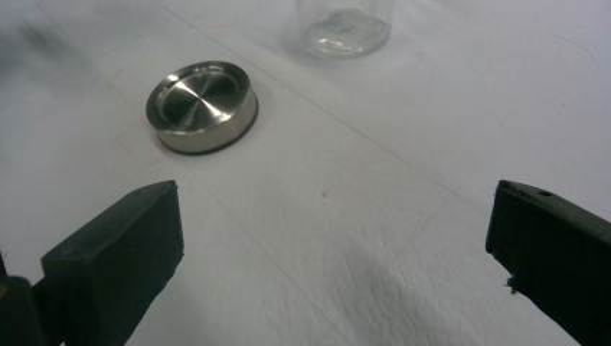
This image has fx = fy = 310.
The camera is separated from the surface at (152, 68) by 26.5cm.
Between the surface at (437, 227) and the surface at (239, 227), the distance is 10.2cm.
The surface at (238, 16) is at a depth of 29.6cm.
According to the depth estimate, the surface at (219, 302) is 14.8cm from the camera.
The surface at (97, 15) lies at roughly 32.8cm from the camera.
